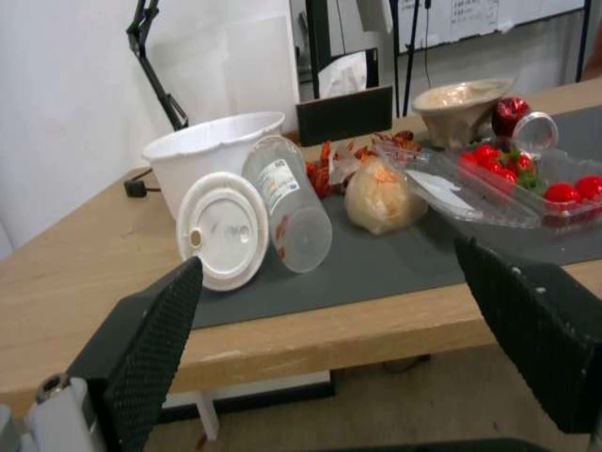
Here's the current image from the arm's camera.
Input: closest to cam between pixel x=2, y=228 and pixel x=402, y=319? Reply in plain English.
Output: Looks like pixel x=402, y=319.
Input: closest to cam between pixel x=62, y=299 and pixel x=475, y=60? Reply in plain English.
Output: Looks like pixel x=62, y=299.
Input: closest to cam between pixel x=187, y=314 and pixel x=550, y=405? Reply in plain English.
Output: Looks like pixel x=550, y=405.
Input: the depth at pixel x=578, y=222 in millimetres? Roughly is fine. Reply in plain English.
Output: Maybe 291 mm.
Input: Work out how far pixel x=578, y=222 is from pixel x=62, y=299. (Unit: millimetres) Roughly is fine. Reply in plain English.
Output: The distance is about 567 mm.
Input: Pixel x=475, y=60 and pixel x=402, y=319: distance in millimetres? Roughly is fine. Reply in plain English.
Output: Looks like 3206 mm.
